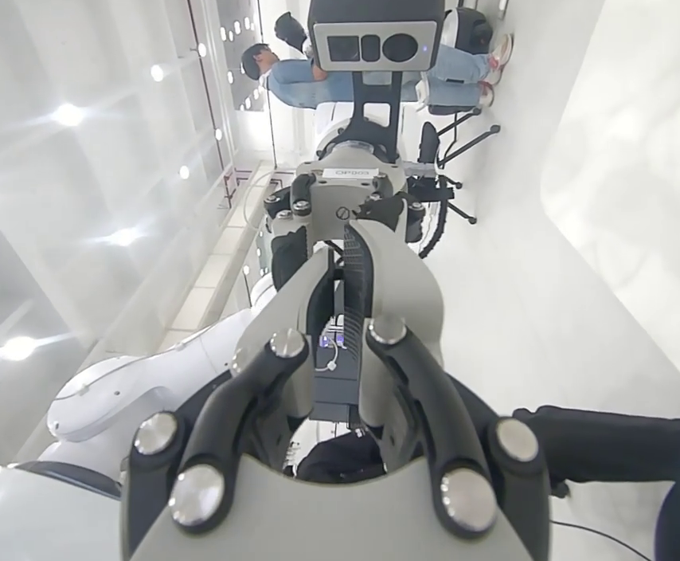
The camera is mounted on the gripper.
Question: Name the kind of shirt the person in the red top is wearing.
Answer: The top is light blue, not red.

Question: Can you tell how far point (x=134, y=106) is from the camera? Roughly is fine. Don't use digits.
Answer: Four hundred sixty centimetres.

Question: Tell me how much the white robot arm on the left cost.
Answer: I can't tell its price from a photo.

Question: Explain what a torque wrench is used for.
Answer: A torque wrench is used to tighten bolts or nuts to a specific torque.

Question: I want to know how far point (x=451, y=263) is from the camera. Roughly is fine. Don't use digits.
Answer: Three hundred six centimetres.

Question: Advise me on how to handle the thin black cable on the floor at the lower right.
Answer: Lift it gently, without yanking it.

